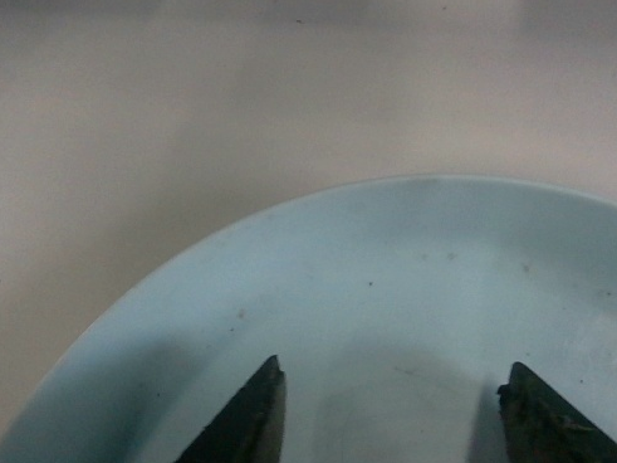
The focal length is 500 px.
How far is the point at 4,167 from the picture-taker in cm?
17.1

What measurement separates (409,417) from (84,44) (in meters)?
0.17

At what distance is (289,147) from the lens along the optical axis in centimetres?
14.9

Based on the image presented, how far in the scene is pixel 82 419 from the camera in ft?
0.34

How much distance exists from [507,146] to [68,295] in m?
0.12

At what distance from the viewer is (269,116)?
15.7 centimetres

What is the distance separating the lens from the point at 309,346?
115mm

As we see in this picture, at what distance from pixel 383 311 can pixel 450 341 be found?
0.054ft

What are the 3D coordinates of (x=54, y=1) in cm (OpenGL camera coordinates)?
(-10.0, 9.0, -21.0)

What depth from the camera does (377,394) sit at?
10.7 cm

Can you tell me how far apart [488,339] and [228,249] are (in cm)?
6.1

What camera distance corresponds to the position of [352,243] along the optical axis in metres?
0.12

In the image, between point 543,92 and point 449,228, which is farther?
point 543,92

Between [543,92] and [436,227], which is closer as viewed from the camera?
[436,227]

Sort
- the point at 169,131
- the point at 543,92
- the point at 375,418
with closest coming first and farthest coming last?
1. the point at 375,418
2. the point at 543,92
3. the point at 169,131

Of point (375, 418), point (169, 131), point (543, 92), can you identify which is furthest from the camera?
point (169, 131)

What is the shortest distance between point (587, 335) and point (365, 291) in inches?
1.95

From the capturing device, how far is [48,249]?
150mm

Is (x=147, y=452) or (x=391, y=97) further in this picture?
(x=391, y=97)

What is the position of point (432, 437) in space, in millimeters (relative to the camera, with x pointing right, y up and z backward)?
(26, -43, -101)

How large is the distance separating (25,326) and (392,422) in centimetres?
10.1

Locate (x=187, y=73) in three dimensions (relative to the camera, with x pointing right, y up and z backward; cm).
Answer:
(-4.0, 5.3, -17.4)

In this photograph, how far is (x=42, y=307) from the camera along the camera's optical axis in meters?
0.14
